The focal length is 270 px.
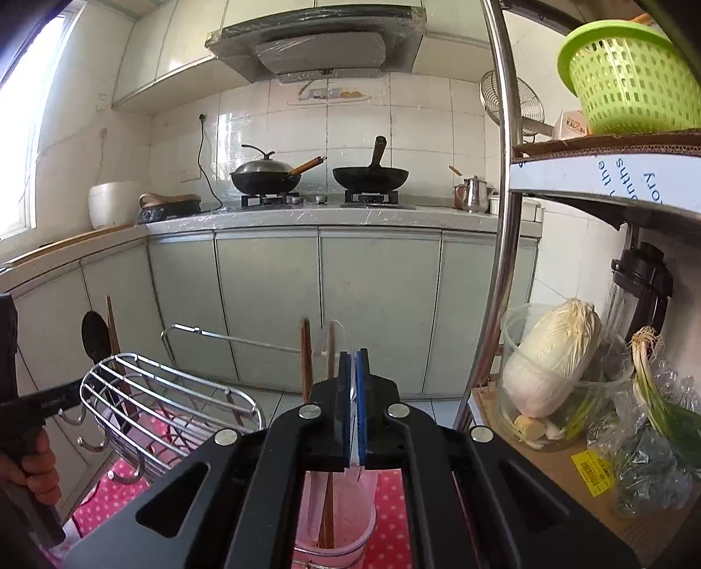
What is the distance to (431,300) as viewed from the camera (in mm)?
890

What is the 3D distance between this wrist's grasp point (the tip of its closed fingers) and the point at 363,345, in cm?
85.9

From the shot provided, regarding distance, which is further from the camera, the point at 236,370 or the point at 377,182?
the point at 236,370

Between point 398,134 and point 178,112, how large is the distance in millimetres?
1403

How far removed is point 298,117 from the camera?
1204 millimetres

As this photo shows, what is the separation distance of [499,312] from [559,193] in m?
0.227

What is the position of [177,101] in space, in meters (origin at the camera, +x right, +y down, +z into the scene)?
(-1.082, -1.160, 1.095)

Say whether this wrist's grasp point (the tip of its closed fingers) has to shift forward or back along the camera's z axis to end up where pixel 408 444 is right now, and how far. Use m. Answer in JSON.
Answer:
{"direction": "back", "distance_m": 0.064}

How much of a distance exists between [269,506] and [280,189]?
45.47 inches

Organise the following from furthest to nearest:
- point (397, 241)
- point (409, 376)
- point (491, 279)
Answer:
point (409, 376)
point (397, 241)
point (491, 279)

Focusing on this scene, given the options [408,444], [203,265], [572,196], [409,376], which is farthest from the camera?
[409,376]

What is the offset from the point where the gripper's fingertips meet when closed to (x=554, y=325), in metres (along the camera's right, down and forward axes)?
(0.289, 0.017, 0.176)

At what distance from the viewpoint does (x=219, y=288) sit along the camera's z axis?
938mm

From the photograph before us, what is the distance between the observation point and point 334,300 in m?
0.917

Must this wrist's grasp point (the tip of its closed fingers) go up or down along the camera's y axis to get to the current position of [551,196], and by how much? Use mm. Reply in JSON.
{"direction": "up", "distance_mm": 153}

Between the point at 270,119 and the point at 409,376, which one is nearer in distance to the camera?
the point at 409,376

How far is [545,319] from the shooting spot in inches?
13.13

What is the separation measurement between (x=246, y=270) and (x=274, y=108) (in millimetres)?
959

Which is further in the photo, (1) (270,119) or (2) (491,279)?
(1) (270,119)

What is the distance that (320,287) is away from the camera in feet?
2.975

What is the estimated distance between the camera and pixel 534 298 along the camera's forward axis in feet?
2.705

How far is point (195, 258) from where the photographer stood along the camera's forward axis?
2.965ft

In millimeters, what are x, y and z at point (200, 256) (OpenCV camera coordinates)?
(-572, -123, 899)

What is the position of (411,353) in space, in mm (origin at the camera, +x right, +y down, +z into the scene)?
(221, 242, 969)

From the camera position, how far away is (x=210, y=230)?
2.832 ft

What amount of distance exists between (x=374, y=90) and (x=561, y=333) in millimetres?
1394

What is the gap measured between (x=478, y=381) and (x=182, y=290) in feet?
3.548
